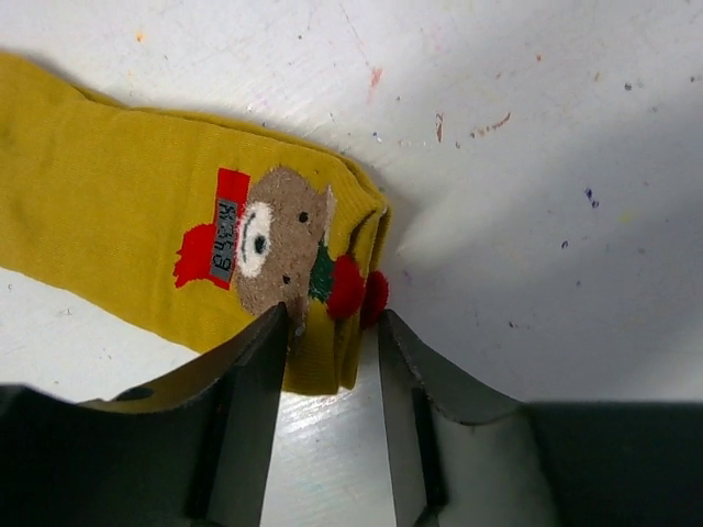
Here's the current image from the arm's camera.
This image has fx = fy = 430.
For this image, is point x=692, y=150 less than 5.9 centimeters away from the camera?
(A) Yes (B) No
B
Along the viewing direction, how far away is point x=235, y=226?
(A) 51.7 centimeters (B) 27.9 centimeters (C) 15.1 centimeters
C
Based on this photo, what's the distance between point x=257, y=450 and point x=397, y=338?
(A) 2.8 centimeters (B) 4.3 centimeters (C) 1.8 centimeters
B
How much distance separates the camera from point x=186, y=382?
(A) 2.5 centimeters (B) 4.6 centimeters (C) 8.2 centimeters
C
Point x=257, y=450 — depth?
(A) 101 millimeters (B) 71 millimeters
A
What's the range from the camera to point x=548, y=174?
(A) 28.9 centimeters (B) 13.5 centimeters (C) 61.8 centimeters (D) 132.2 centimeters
B
